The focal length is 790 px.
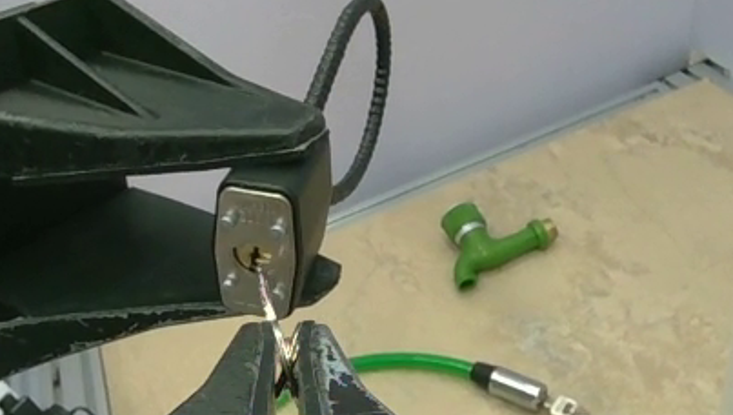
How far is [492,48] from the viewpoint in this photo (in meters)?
0.853

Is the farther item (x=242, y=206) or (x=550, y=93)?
(x=550, y=93)

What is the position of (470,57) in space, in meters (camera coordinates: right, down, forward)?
(0.108, -0.159, 0.848)

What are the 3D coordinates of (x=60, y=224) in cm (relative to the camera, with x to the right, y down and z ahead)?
(-8.3, 0.5, 20.8)

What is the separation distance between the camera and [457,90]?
2.847 ft

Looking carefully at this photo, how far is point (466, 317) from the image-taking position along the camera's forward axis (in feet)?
2.286

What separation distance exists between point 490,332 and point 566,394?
86 millimetres

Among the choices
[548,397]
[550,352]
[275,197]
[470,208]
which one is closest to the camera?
[275,197]

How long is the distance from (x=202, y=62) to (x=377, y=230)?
0.627 m

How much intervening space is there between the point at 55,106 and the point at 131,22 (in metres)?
0.031

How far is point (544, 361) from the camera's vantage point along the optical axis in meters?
0.649

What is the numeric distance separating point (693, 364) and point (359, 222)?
341 mm

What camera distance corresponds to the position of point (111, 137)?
0.156 metres

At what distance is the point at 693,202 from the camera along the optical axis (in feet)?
2.473

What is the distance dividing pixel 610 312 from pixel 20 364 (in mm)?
571

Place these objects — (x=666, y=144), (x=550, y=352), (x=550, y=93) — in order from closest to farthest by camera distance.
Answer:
(x=550, y=352), (x=666, y=144), (x=550, y=93)

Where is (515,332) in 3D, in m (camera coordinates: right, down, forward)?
(0.124, 0.105, 0.676)

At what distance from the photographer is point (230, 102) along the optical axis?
0.563ft

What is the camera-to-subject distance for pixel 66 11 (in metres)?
0.191

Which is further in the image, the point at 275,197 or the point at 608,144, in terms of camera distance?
the point at 608,144

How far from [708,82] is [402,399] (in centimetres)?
50.8

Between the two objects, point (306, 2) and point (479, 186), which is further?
point (479, 186)

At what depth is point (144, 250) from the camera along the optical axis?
196 mm
